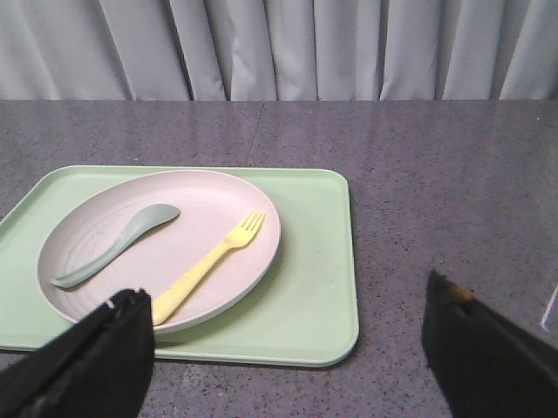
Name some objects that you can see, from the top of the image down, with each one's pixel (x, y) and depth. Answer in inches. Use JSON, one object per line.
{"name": "gray curtain", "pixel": [139, 50], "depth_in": 27.7}
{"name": "pink plate", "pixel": [210, 203], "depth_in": 19.4}
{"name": "gray-green spoon", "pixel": [148, 218], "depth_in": 17.9}
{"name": "yellow plastic fork", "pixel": [163, 306], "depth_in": 14.5}
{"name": "light green tray", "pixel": [303, 312], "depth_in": 14.5}

